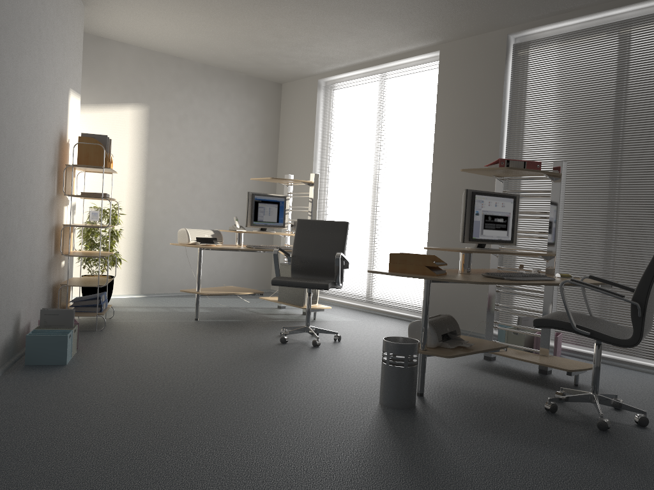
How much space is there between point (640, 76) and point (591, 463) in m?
3.39

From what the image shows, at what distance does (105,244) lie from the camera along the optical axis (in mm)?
6033

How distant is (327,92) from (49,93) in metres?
4.00

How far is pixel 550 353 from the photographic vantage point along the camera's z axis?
4159mm

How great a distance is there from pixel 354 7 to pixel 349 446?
4.02 meters

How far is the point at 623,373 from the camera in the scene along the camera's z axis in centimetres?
434

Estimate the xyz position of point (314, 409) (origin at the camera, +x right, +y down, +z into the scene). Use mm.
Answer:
(-67, 891, 3068)

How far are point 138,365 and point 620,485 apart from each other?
2.85 m

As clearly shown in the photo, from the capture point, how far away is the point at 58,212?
4.82 meters

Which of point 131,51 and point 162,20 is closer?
point 162,20

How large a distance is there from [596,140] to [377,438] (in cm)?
347

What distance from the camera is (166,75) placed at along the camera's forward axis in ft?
22.8

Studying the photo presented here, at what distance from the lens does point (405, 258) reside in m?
3.50

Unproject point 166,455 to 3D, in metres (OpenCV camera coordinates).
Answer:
(-0.67, 0.88, 2.36)

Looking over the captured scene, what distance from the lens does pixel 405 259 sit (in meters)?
3.50

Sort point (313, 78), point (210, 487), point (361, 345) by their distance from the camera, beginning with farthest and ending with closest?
point (313, 78) → point (361, 345) → point (210, 487)

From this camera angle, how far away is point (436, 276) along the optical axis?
3.39 m

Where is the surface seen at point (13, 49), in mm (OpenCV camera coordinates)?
(-1865, -1163, 3366)

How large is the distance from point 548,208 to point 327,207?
3178mm

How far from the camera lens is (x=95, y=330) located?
4.77 metres

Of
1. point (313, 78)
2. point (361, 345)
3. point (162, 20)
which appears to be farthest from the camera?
point (313, 78)

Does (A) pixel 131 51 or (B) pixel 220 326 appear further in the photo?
(A) pixel 131 51

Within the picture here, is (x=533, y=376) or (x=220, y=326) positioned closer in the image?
(x=533, y=376)
